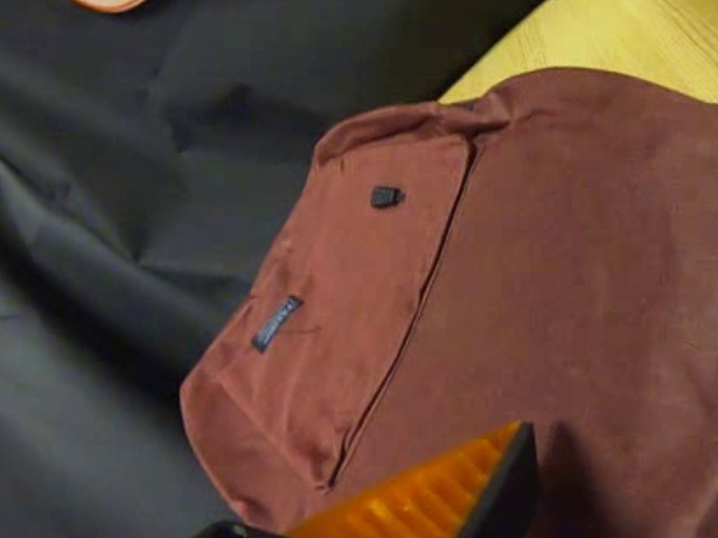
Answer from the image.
So how far away from us is the spot at column 417, row 209 in this picture in centimetres? Return JSON. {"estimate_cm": 29.6}
Find the depth of the spot at column 447, row 500. Use centimetres. Return JSON. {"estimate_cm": 11.4}
How far back from the lens is the spot at column 657, row 61 in centimetres? Return JSON. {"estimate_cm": 31.2}
Range to the spot at column 696, row 413 in centimetres? Return JSON. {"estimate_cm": 11.9}
depth check: the spot at column 617, row 490 vs the spot at column 624, row 150, which is farther
Return JSON. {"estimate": "spot at column 624, row 150"}
Estimate how far from the lens the spot at column 588, row 502 is. Use centimetres. Return JSON. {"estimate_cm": 13.4}
